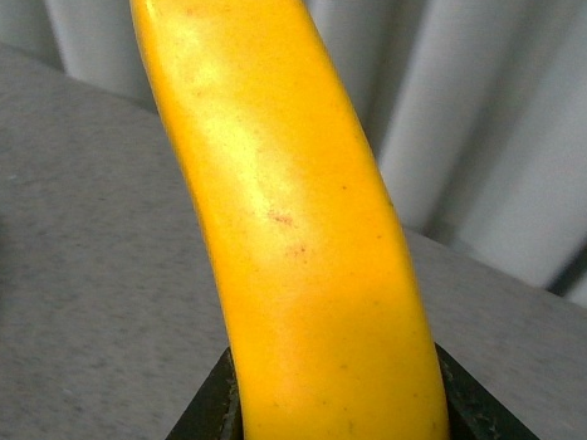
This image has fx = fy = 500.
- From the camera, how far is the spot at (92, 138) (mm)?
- 450 millimetres.
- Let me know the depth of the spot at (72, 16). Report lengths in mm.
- 447 millimetres.
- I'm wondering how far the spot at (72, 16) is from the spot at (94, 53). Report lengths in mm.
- 38 millimetres.
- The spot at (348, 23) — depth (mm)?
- 334 millimetres.
